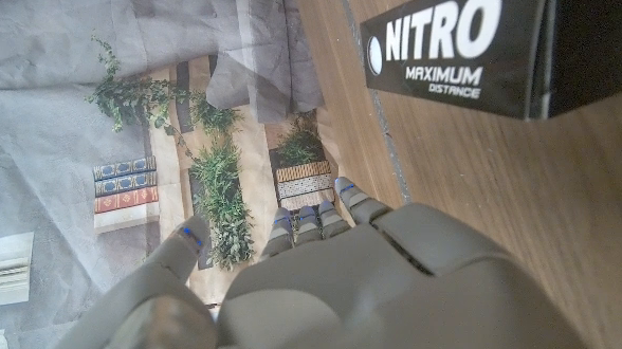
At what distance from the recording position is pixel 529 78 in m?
0.072

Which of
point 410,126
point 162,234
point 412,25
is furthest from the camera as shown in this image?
point 162,234

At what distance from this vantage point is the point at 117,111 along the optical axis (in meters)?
0.512

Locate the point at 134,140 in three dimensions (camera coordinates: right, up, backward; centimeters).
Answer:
(-39.5, 7.0, -51.0)

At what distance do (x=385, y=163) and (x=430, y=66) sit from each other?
0.642 ft

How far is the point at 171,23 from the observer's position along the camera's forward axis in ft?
1.900

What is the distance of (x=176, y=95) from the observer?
1.724 feet

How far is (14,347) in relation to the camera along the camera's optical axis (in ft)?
1.371

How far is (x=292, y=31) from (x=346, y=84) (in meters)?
0.299

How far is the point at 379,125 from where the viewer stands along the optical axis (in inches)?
11.43

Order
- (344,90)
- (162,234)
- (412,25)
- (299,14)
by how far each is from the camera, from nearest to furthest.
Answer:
1. (412,25)
2. (344,90)
3. (162,234)
4. (299,14)

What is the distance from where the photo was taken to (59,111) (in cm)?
51.6

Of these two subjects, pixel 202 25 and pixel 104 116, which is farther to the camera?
pixel 202 25

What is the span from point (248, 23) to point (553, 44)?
25.05 inches

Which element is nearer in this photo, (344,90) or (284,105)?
(344,90)

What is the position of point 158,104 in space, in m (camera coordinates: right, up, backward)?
(-0.345, 0.145, -0.518)

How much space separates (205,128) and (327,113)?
0.273m

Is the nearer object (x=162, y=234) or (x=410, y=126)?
(x=410, y=126)

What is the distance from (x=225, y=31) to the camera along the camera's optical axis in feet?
1.911

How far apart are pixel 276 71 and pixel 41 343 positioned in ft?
2.330

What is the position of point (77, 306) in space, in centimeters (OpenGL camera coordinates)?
(-47.4, -24.6, -44.5)

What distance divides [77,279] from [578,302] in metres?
0.713

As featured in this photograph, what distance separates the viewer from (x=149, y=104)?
0.517 metres
